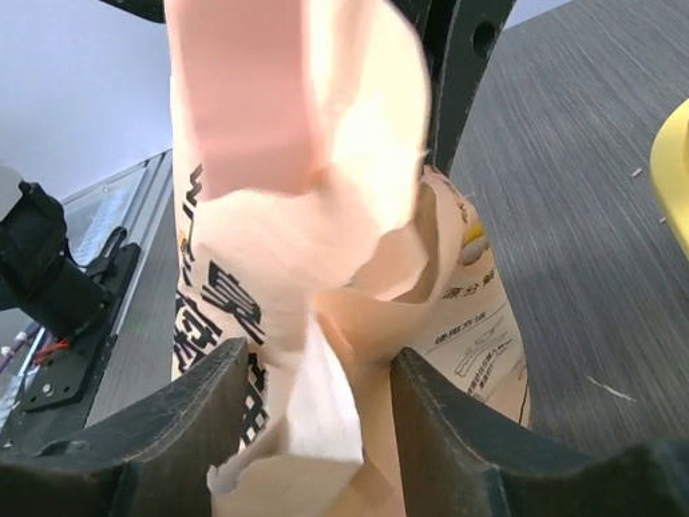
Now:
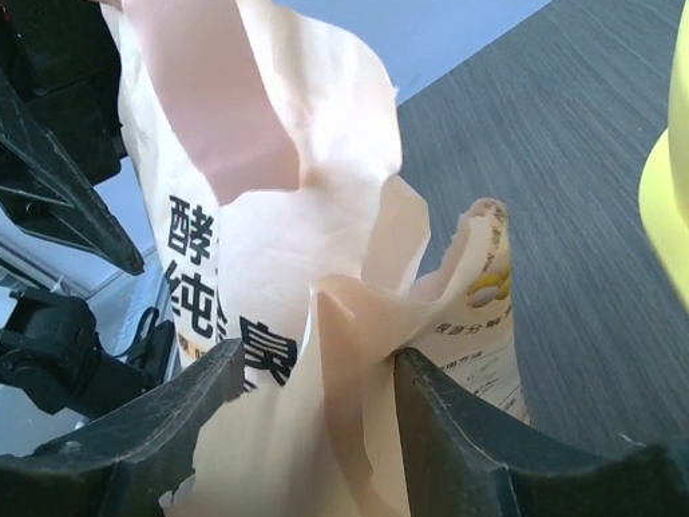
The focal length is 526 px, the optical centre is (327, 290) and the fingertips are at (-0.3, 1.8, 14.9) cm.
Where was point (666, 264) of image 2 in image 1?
[673, 216]
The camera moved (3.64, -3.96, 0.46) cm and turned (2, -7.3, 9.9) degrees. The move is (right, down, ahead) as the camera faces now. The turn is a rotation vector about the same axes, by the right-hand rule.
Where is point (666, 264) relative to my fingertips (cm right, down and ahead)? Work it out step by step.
Match in image 1: (673, 216)
Lens distortion: small
With the camera's turn undone = (673, 216) rotated by (-2, 7.3, -9.9) degrees = (756, 159)
Parallax in y = 159 - 264 = -105 px
Pixels from centre = 159 - 290 = -131 px
Depth = (focal length * move down - pixels from centre * move ahead) / parallax = (526 * (-3.96) - (-131) * 0.46) / (-105) = (-2082.96 - (-60.26)) / (-105) = -2022.7 / (-105) = 19.3 cm
Right of the camera ~ 12.7 cm
Down from the camera ~ -0.9 cm
From the fingertips = (right, down, depth) - fingertips = (12.7, -0.9, 19.3) - (-0.3, 1.8, 14.9) = (13.0, -2.7, 4.4) cm
Between the fingers? no
